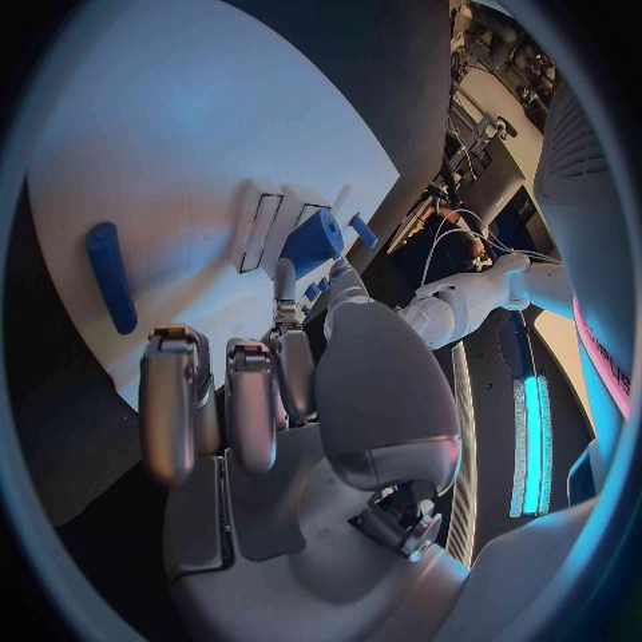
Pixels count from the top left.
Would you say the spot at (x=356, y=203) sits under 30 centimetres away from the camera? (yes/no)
yes
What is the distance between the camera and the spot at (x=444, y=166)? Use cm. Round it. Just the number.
52
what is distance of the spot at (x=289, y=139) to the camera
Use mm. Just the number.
87
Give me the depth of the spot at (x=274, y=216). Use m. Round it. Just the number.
0.11
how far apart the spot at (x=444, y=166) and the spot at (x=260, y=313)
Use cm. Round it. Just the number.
82
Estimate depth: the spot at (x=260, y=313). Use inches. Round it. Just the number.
9
